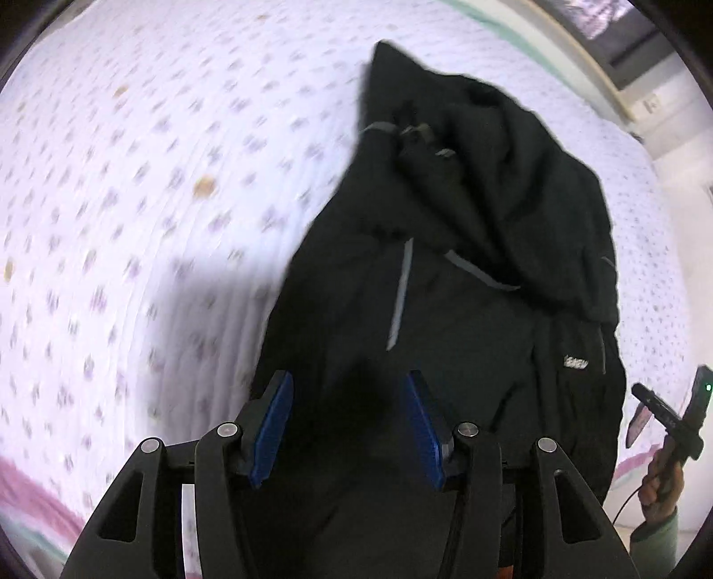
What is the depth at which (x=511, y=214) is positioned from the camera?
19.1cm

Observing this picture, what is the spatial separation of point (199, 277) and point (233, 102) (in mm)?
162

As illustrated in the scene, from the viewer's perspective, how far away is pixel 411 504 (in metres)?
0.142

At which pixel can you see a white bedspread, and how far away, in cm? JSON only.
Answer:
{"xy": [134, 201], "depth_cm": 14.5}

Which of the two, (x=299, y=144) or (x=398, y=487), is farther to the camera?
(x=299, y=144)

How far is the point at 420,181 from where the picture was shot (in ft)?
0.632

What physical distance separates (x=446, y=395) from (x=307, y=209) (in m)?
0.164

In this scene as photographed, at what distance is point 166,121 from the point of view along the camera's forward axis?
0.156m

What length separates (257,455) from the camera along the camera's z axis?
66mm

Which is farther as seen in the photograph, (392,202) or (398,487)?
(392,202)

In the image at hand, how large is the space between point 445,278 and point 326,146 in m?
0.144

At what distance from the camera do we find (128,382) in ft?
0.409

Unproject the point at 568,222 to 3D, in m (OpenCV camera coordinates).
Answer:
(0.195, -0.072, 0.184)

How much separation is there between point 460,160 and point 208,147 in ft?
0.669

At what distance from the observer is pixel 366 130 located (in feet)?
0.615

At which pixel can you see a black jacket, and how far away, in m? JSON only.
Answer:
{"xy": [446, 250], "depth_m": 0.199}

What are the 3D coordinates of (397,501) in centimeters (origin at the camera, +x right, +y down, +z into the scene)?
(2.9, 12.7, 14.0)

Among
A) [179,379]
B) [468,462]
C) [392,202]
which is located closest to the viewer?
[468,462]

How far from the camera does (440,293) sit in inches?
7.46
